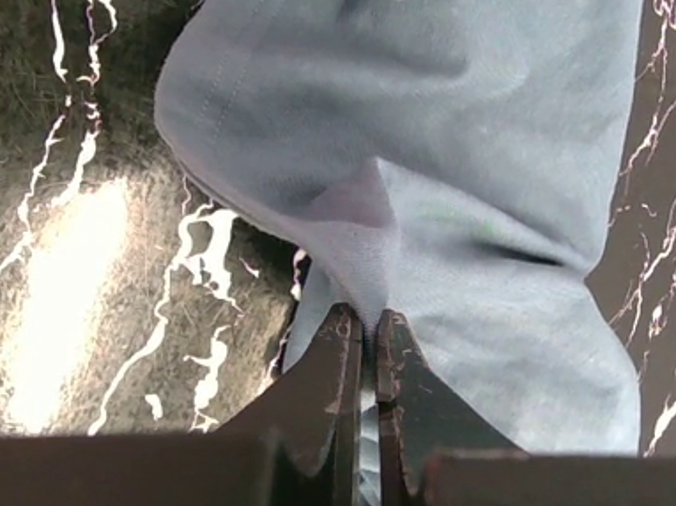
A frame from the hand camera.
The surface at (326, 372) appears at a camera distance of 10 centimetres.
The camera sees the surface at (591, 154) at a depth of 27 centimetres.
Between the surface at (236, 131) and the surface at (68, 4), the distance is 6 centimetres.
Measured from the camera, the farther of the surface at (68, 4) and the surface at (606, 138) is the surface at (606, 138).
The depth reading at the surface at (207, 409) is 28 centimetres.
